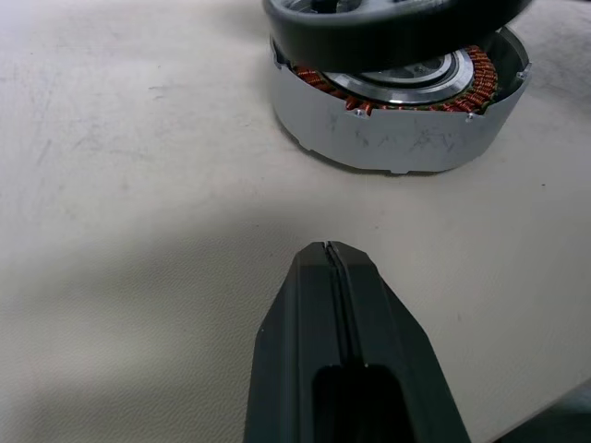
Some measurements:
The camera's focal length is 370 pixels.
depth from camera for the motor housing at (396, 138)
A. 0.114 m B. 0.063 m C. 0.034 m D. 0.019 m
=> A. 0.114 m
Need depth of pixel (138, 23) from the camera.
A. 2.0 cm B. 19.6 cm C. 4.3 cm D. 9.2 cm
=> B. 19.6 cm
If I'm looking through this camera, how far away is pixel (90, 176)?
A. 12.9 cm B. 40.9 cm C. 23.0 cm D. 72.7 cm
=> A. 12.9 cm
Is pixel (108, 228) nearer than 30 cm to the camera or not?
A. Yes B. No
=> A. Yes
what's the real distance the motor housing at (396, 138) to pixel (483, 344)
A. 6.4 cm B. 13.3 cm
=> A. 6.4 cm
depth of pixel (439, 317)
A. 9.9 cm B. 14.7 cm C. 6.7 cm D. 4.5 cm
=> A. 9.9 cm
